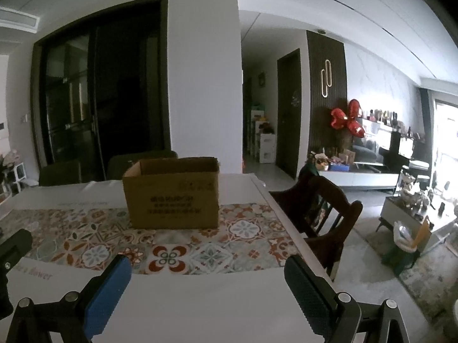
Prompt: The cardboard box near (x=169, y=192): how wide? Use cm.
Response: ~22.4 centimeters

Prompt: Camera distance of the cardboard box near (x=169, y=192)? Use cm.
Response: ~44.0 centimeters

